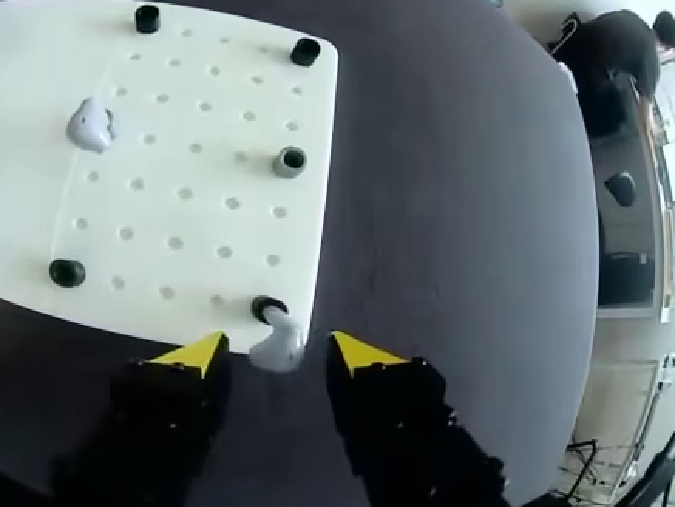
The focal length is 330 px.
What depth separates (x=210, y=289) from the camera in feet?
0.397

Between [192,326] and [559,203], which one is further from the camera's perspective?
[559,203]

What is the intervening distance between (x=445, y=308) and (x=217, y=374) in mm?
134

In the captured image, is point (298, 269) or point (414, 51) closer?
point (298, 269)

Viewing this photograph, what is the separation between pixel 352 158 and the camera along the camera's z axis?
157 millimetres

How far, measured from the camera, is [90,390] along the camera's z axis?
98mm

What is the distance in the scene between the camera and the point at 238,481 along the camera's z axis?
12.3 cm

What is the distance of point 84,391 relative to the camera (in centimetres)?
9.7

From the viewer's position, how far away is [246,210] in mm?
129

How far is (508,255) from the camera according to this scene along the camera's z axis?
0.684ft

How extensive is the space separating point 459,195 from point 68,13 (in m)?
0.249

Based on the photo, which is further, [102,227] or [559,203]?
[559,203]

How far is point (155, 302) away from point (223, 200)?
50 mm

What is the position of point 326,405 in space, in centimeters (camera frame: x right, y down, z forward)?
(-0.3, 7.3, 14.4)

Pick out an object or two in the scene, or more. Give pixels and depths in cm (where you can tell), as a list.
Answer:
- small pale earbud (274, 347)
- white board (201, 122): 12.2 cm
- short black peg (269, 308): 12.4 cm

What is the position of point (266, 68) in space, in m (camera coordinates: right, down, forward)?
(-0.032, -0.088, 0.135)

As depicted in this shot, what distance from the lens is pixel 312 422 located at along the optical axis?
0.462ft

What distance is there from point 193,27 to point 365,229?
133mm
